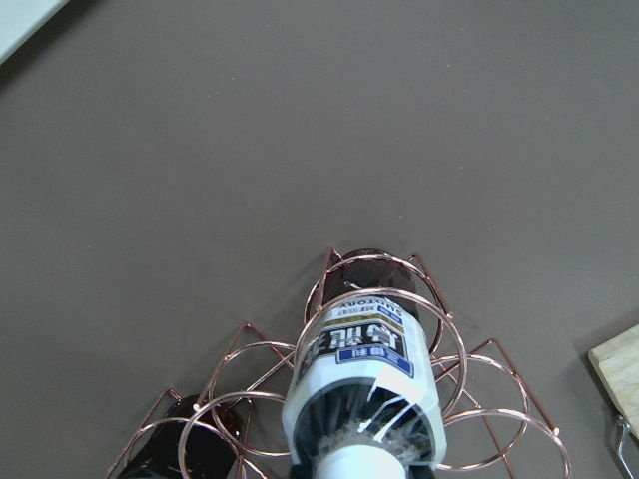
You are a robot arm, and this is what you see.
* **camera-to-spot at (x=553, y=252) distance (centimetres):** 33.9
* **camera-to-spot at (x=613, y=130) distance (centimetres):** 31.4
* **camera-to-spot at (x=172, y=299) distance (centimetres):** 35.5
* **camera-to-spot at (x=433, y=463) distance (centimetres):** 17.0
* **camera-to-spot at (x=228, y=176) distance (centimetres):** 32.8
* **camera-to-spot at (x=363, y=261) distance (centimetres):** 33.1
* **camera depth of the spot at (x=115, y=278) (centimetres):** 35.1
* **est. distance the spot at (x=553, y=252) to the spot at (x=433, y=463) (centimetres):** 22.4
